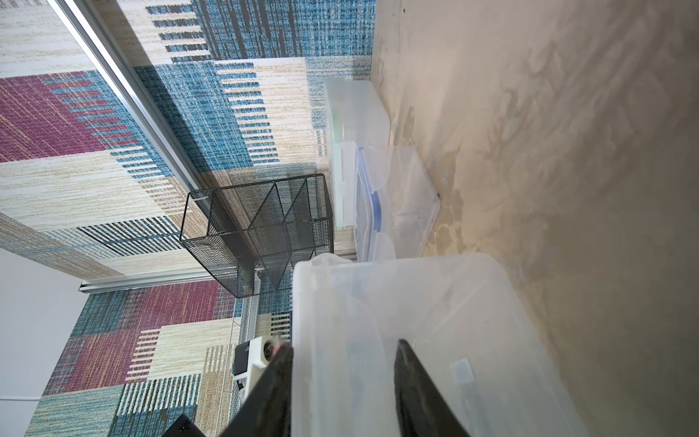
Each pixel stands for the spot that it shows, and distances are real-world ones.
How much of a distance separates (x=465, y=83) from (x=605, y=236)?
0.107 m

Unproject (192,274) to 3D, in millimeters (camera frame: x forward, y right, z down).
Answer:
(877, -546, 193)

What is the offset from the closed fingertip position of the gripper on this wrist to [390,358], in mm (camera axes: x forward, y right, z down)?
(15, 20, 9)

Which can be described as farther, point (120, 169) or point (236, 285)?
point (236, 285)

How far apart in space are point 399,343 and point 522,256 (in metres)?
0.076

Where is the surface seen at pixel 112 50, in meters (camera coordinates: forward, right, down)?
(0.349, -0.332, -0.220)

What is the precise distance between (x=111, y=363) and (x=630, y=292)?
1.117 metres

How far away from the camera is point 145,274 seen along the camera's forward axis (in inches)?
33.69

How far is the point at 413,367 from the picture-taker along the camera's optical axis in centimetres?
7.8

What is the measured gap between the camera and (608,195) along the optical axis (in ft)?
0.266

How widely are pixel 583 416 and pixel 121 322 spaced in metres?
1.127

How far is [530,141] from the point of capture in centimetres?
10.9

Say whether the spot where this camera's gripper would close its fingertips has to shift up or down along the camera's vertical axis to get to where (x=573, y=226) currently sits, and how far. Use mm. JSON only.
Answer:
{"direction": "up", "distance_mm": 47}

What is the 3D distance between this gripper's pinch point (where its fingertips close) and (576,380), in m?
0.093

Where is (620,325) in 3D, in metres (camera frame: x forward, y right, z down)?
(0.081, 0.091, 0.034)

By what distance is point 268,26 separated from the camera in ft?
1.221

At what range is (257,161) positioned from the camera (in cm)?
57.0

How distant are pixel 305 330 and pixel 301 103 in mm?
449

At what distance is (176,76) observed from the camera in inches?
16.09

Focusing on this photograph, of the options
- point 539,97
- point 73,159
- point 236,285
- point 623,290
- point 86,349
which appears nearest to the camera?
point 623,290

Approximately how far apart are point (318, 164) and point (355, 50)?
0.250 meters

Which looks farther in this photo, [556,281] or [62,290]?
[62,290]

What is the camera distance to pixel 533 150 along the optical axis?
108 millimetres

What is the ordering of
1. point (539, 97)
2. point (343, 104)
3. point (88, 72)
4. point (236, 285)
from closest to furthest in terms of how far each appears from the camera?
point (539, 97) → point (343, 104) → point (88, 72) → point (236, 285)

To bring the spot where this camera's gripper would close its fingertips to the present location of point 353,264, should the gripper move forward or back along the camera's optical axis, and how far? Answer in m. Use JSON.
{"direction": "forward", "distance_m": 0.041}

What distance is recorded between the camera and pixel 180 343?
2.556 feet

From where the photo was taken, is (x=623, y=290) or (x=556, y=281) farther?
(x=556, y=281)
